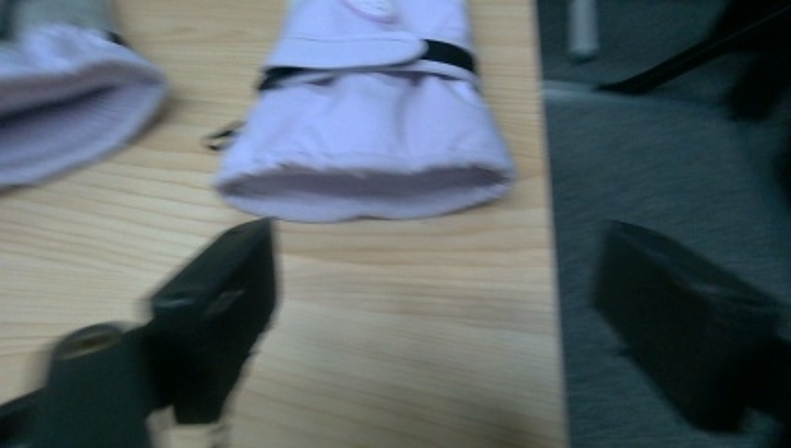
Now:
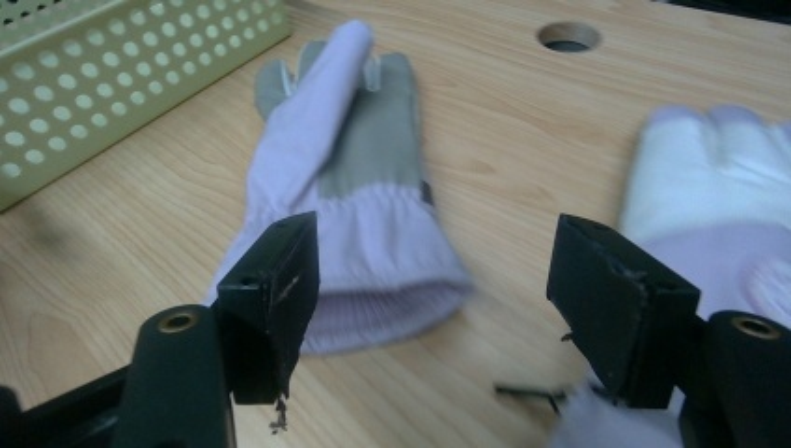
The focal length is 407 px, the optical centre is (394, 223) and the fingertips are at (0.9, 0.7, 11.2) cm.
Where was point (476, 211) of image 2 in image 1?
[181, 57]
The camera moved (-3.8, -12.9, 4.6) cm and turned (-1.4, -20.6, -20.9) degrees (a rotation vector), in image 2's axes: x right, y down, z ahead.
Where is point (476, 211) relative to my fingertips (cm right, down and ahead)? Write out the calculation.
Match in image 1: (181, 57)
Lens distortion: small
With the camera's turn undone = (181, 57) rotated by (1.4, 20.6, 20.9) degrees = (406, 25)
Disparity in y = 25 - 211 = -186 px
Pixels from centre = 25 - 223 = -198 px
Depth = (focal length * move down - pixels from centre * move ahead) / disparity = (407 * (-12.9) - (-198) * 4.6) / (-186) = (-5250.3 - (-910.8)) / (-186) = -4339.5 / (-186) = 23.3 cm
Right of the camera = (x - centre x) * depth / focal length = (476 - 394) * 23.3 / 407 = 4.7 cm
Down from the camera = (y - centre y) * depth / focal length = (211 - 223) * 23.3 / 407 = -0.7 cm
Offset = (right, down, depth) - fingertips = (4.7, -0.7, 23.3) - (0.9, 0.7, 11.2) = (3.8, -1.4, 12.1) cm
Between the fingers? no
